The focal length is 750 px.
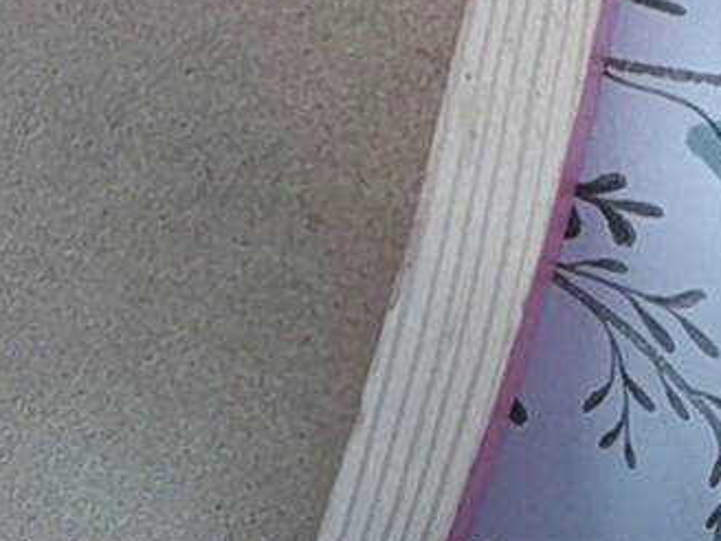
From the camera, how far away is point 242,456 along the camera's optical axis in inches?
3.94

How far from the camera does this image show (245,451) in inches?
3.94

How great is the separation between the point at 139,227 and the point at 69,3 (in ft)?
0.13

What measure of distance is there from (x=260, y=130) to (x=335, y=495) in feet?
0.16

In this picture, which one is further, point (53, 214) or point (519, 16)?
point (53, 214)

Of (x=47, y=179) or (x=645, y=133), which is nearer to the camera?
(x=645, y=133)

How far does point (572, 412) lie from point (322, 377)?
3.3 centimetres

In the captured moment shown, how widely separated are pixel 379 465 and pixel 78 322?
0.05m

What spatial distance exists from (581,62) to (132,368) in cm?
7.3

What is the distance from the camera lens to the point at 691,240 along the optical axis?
0.285 ft

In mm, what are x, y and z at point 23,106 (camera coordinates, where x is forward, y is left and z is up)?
(113, 55, 28)

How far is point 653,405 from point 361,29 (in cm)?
6.1

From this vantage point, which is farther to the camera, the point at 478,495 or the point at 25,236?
the point at 25,236

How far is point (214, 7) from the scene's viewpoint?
0.10 meters

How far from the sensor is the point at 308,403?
0.10 metres

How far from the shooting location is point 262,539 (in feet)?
0.33

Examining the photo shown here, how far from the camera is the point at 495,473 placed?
0.09m

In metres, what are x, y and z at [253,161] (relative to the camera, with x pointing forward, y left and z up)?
(0.100, 0.014, 0.015)

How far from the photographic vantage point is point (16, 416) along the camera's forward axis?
0.11 m

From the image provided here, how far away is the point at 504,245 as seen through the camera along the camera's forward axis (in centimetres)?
8.3

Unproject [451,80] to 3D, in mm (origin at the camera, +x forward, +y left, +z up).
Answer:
(85, -11, 22)
